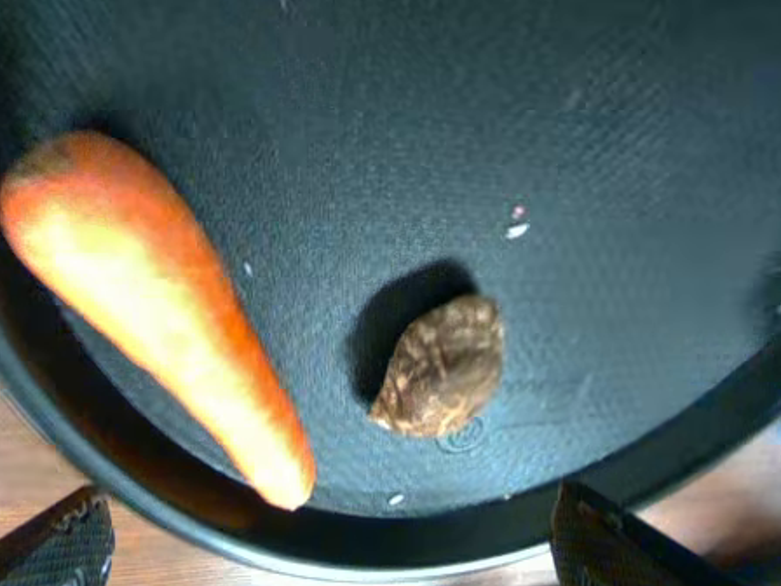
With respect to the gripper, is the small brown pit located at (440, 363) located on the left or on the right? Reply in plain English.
Right, that's it.
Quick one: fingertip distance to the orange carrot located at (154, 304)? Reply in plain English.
Around 2.3 inches, I'd say.
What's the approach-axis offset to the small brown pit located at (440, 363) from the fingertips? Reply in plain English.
Looks like 3.1 inches.
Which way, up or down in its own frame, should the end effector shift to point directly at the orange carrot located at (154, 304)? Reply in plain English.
It's up.
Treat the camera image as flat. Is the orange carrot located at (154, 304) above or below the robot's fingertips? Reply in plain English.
The orange carrot located at (154, 304) appears above the robot's fingertips in the camera image.
